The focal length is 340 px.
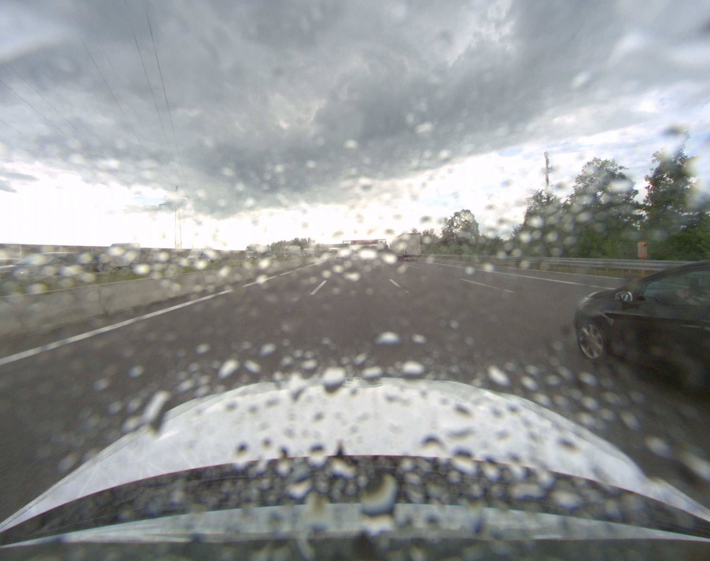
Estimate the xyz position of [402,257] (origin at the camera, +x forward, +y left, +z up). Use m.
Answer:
(49.86, -6.87, 3.48)

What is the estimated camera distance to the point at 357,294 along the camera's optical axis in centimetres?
1230

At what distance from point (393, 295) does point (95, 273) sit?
12.3 metres

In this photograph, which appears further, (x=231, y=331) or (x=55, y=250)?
(x=55, y=250)

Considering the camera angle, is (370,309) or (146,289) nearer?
(370,309)

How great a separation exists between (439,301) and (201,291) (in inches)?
376

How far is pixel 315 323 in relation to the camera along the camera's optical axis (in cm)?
740

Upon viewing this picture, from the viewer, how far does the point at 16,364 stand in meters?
5.02

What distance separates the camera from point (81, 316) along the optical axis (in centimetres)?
796

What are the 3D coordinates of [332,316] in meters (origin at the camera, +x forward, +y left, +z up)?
(8.27, 0.56, -0.82)

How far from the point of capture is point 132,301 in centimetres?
983

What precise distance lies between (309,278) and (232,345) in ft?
45.7

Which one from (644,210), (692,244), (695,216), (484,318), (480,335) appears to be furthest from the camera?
(644,210)

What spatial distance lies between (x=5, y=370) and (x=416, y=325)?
649 centimetres

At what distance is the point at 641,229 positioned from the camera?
32.7 m

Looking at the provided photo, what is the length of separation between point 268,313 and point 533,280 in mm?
13213

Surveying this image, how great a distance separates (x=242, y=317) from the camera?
8.22 meters

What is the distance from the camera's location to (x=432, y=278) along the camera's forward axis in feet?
59.8

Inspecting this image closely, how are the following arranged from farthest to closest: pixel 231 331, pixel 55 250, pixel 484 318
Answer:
pixel 55 250 > pixel 484 318 > pixel 231 331

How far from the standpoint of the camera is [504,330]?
6.45 metres

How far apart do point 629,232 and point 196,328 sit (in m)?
36.0

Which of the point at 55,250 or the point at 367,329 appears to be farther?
the point at 55,250

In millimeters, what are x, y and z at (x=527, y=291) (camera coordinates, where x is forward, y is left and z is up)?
(12130, -6021, -371)
